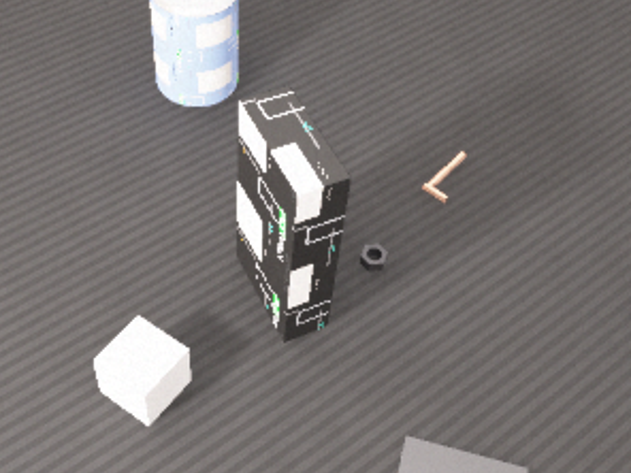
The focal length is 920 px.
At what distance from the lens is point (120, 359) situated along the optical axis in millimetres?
620

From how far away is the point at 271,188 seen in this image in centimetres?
59.5

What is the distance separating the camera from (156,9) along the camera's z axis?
760mm

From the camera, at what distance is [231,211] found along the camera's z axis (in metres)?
0.763

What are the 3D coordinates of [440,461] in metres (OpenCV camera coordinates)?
(0.087, 0.156, 0.637)

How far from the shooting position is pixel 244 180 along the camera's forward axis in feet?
2.121

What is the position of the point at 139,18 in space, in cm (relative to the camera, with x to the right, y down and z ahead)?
(-17.3, -21.4, 90.3)

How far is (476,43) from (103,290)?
45.3 cm

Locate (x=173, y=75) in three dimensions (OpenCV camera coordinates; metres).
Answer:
(-0.124, -0.141, 0.805)

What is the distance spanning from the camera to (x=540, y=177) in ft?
2.668

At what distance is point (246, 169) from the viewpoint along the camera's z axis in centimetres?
63.4

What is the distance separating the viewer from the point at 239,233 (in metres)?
0.703

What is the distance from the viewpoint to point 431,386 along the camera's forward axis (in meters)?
0.676
